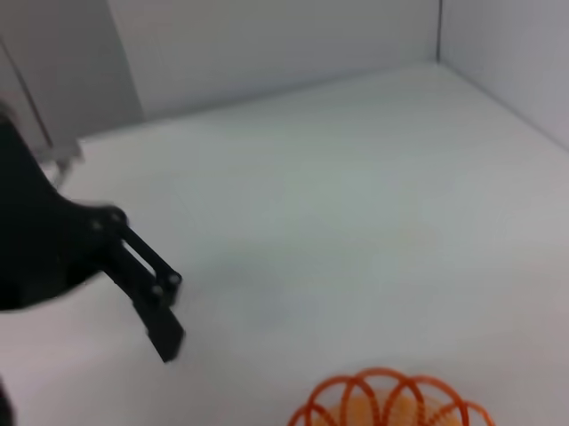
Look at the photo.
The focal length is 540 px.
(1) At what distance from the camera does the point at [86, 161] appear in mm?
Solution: 614 mm
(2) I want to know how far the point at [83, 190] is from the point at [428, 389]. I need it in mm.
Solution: 405 mm
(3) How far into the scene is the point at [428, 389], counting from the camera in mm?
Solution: 327 mm
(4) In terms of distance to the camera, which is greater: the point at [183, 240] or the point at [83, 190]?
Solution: The point at [83, 190]
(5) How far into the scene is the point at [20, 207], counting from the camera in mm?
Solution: 219 mm
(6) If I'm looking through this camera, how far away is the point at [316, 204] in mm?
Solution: 499 mm
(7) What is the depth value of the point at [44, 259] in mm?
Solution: 225 mm
